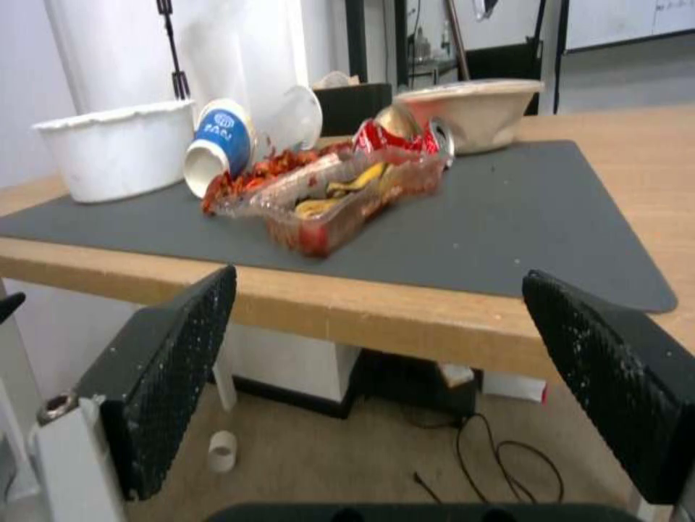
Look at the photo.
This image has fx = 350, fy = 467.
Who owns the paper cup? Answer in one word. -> Unknown
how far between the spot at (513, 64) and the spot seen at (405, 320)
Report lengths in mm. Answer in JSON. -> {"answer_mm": 2675}
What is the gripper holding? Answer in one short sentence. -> The gripper is not holding anything.
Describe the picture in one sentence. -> An open gripper faces a wooden table with a dark mat holding a clear plastic tray, a blue and white paper cup, a crushed red can, bowls and food scraps.
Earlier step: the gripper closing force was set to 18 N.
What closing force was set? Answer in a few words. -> 18 N
